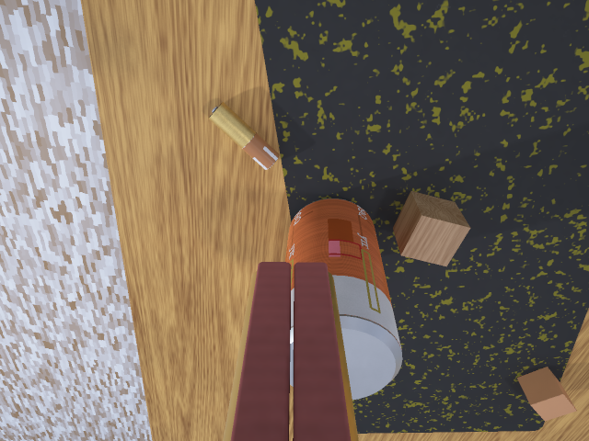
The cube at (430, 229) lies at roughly 24.7 cm from the camera.
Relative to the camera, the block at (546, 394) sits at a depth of 34.7 cm.
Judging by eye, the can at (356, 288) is 19.4 cm from the camera.
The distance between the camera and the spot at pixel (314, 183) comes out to 27.2 cm.
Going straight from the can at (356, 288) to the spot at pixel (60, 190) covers 131.6 cm.
